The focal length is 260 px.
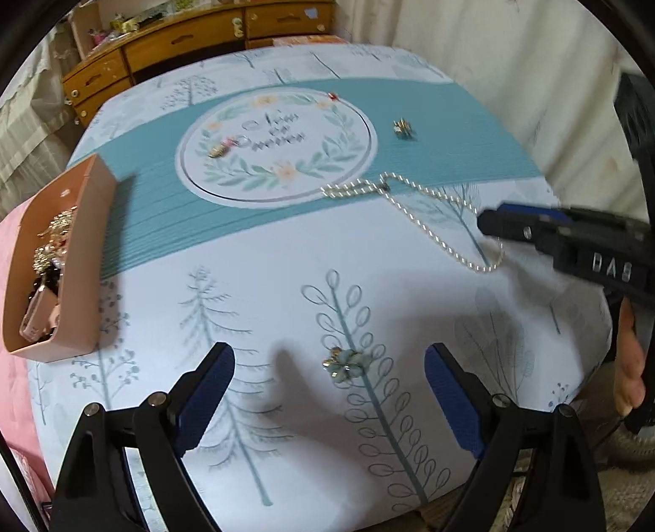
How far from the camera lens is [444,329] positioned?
0.530 feet

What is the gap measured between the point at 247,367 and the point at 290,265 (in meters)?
0.073

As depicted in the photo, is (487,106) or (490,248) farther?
(487,106)

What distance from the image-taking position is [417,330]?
16.0 cm

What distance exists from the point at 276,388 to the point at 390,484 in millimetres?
97

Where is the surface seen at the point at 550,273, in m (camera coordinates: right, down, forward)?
(0.224, 0.005, 0.190)

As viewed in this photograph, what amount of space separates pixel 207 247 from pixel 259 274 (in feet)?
0.155

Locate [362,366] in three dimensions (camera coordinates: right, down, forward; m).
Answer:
(0.021, 0.061, 0.148)

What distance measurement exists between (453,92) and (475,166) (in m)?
0.210

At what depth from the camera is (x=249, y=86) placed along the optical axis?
0.282 meters

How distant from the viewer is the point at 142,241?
0.173 meters

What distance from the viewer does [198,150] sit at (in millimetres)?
220

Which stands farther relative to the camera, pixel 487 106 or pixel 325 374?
pixel 487 106

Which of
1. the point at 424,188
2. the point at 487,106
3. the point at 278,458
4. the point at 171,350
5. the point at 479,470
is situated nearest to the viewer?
the point at 479,470

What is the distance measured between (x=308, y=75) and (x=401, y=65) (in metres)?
0.198

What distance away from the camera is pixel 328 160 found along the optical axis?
0.219 m

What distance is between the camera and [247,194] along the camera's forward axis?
0.197m

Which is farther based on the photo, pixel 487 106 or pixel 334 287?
pixel 487 106

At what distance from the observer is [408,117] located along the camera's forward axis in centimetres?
26.7

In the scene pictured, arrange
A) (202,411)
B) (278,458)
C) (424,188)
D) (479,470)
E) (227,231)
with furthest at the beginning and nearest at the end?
1. (424,188)
2. (227,231)
3. (278,458)
4. (202,411)
5. (479,470)

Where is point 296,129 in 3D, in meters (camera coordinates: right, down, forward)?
(-0.032, -0.140, 0.238)

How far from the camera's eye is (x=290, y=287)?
0.547 feet

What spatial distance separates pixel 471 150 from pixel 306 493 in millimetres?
360
